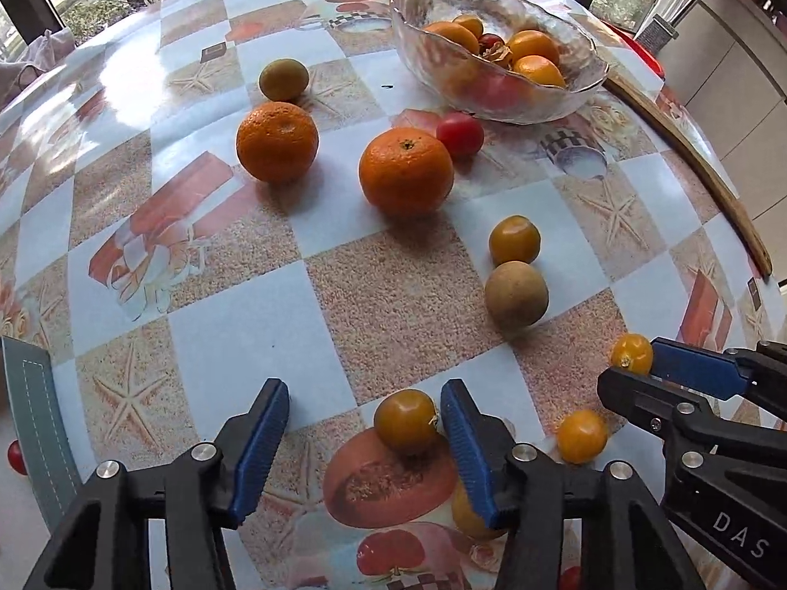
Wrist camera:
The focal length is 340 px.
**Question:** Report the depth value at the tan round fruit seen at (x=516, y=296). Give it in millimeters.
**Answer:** Around 114 mm.

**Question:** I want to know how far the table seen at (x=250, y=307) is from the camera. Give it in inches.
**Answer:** Around 5.3 in.

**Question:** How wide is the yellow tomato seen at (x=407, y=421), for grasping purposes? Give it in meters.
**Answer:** Around 0.021 m.

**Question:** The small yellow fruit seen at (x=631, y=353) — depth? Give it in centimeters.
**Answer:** Around 11.3 cm.

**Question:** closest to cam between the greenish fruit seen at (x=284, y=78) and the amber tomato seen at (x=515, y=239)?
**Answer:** The amber tomato.

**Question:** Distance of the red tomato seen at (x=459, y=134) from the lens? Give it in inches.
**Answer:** Around 5.5 in.

